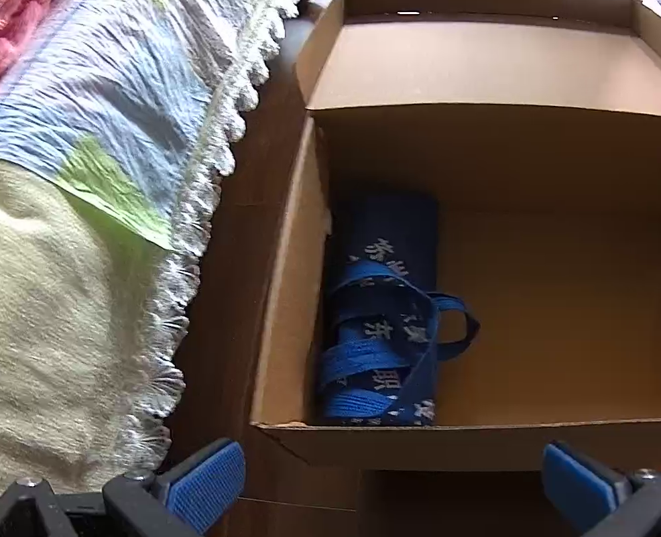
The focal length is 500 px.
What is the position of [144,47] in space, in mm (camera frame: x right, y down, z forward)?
(-176, -206, 405)

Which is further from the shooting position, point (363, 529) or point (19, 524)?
point (363, 529)

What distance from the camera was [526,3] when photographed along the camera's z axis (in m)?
0.48

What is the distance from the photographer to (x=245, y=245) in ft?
2.40

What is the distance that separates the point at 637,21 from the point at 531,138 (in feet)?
0.92

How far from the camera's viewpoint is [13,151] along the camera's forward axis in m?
0.28

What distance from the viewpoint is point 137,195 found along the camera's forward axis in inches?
15.95

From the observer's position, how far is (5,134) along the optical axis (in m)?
0.28

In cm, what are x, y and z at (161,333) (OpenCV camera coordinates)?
(-15.6, 5.5, 43.5)

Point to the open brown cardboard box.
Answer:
(501, 434)

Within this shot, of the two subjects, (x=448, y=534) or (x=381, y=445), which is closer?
(x=381, y=445)

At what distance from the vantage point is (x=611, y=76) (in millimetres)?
371

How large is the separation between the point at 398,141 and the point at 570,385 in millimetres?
240

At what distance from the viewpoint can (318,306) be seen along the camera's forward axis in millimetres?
359

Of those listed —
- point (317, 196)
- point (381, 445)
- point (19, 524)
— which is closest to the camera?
point (19, 524)

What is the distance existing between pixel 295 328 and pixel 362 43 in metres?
0.30

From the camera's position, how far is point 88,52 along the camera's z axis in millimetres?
347

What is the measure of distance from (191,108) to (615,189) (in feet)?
1.38
